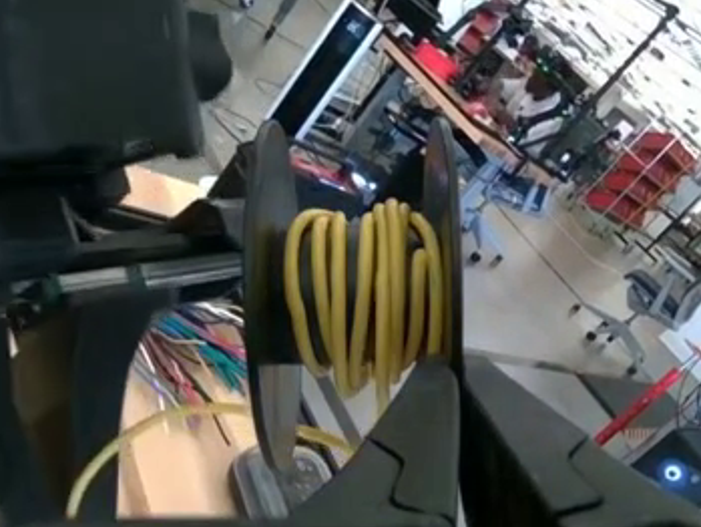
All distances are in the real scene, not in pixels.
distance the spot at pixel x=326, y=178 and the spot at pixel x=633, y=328 Approximately 114.5 in.
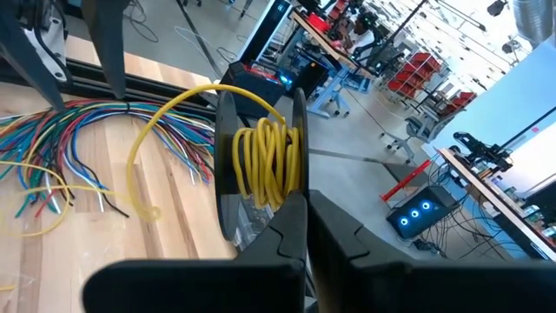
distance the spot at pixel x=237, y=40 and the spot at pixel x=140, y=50 Approximately 64.2 in.
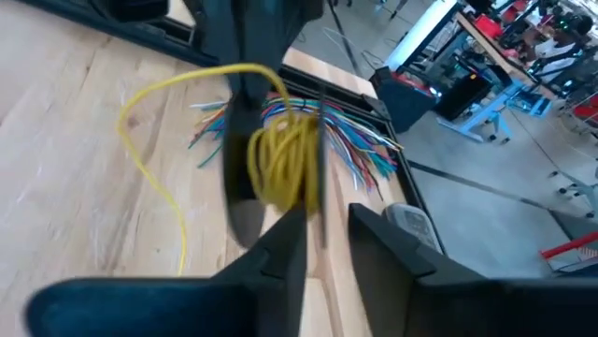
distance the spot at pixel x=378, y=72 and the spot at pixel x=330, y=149 Approximately 66.0 in.
